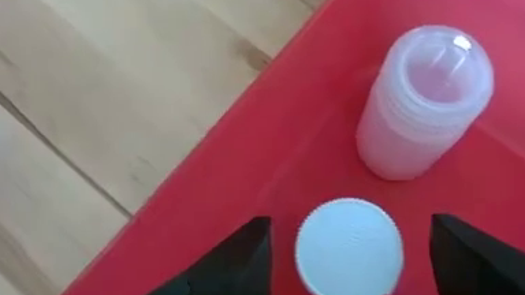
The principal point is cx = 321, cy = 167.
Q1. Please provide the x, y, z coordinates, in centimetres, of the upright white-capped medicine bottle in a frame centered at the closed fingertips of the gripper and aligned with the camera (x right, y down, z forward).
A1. (-0.4, 0.4, -0.7)

